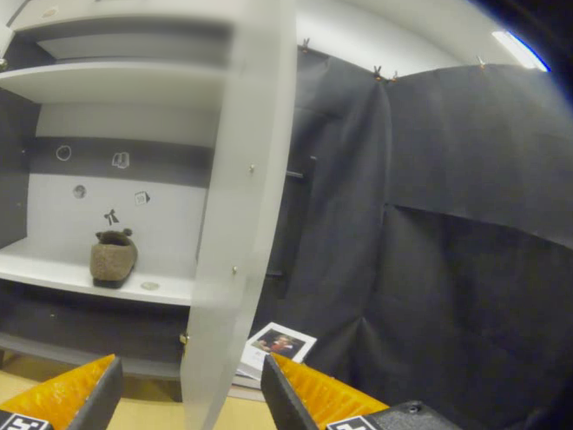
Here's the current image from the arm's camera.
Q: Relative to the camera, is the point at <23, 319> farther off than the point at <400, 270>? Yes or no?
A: no
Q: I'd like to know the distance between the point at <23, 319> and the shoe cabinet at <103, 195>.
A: 0.439m
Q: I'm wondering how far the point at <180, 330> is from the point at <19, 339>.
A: 0.420m
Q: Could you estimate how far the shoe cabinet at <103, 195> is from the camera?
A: 0.604m
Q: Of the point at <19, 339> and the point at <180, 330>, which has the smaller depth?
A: the point at <19, 339>
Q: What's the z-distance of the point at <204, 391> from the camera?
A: 0.254m
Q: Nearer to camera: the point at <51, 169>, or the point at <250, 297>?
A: the point at <250, 297>
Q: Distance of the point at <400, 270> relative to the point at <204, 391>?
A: 1.001m
